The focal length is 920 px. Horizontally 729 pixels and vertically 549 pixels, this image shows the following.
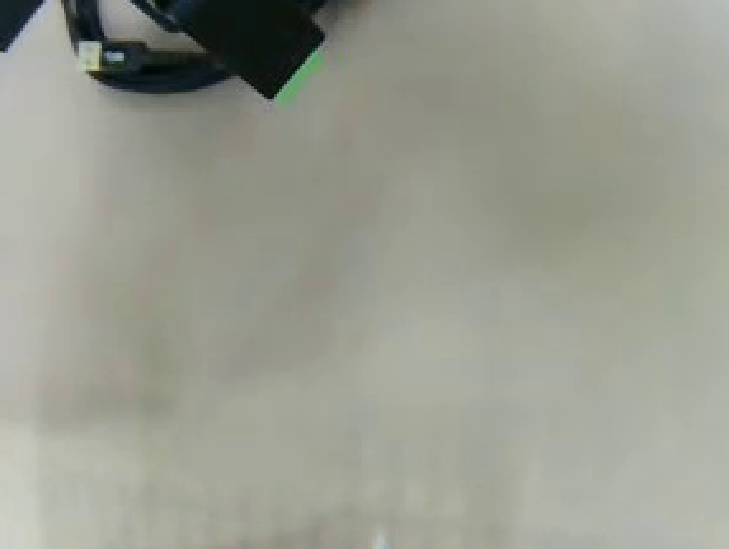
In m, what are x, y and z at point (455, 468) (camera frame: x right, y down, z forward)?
(0.034, 0.073, 0.342)

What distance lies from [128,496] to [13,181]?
6.59 inches

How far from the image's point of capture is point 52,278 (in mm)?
434

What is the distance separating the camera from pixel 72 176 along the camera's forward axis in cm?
43.0

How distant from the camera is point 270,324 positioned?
14.91 inches

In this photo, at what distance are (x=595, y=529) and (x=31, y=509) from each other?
0.927 ft

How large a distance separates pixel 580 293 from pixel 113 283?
21.4cm

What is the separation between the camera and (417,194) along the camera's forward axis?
353 millimetres

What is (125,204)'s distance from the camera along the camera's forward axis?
41.4 centimetres

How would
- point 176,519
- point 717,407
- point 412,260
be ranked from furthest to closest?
point 176,519, point 412,260, point 717,407

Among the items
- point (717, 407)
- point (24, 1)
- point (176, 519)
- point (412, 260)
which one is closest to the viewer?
point (24, 1)

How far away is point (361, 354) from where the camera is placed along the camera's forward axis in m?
0.361

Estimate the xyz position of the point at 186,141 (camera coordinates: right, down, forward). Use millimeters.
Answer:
(-79, -59, 401)

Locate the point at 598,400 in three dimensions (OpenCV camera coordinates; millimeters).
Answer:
(83, 45, 320)

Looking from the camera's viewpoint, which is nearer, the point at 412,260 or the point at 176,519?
the point at 412,260

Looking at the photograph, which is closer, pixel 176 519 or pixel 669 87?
pixel 669 87

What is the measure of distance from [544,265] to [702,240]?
5.8 cm

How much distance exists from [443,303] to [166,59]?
163 millimetres

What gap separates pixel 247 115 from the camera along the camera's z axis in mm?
388

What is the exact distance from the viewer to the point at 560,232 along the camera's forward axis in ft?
1.080

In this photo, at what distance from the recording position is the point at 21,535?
1.451 feet

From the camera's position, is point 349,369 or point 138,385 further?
point 138,385
